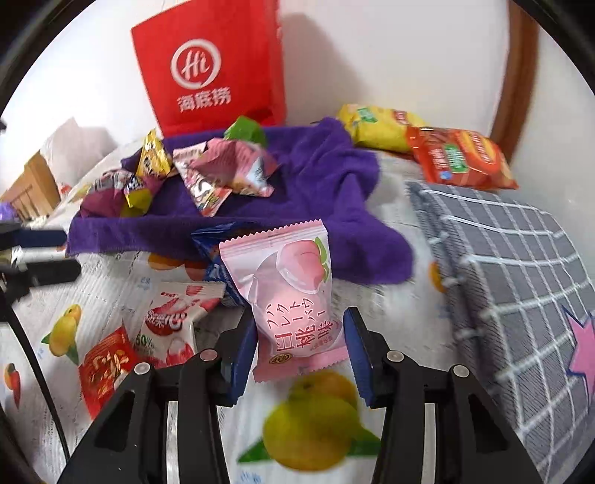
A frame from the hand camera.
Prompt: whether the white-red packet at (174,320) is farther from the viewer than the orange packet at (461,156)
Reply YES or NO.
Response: NO

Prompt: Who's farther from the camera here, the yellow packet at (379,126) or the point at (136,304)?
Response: yellow packet at (379,126)

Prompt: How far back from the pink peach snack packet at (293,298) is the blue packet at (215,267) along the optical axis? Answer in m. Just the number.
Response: 0.045

